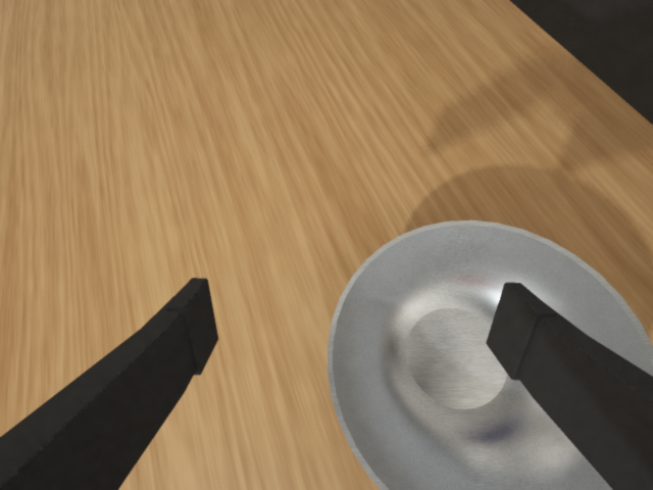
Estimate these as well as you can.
Operator: distance the bowl at (443, 370) and the spot at pixel (310, 129)
(A) 47 cm (B) 12 cm (C) 24 cm (D) 94 cm
Robot: C
Operator: depth of the spot at pixel (431, 15)
(A) 29 cm (B) 48 cm (C) 18 cm
Robot: A
Operator: I'm checking: the bowl at (443, 370) further than 30 cm from the camera?
(A) Yes (B) No
Robot: B
Operator: I'm trying to tell which is farther from the camera, the spot at pixel (217, 415) or the spot at pixel (51, 231).
(A) the spot at pixel (51, 231) (B) the spot at pixel (217, 415)
Robot: A
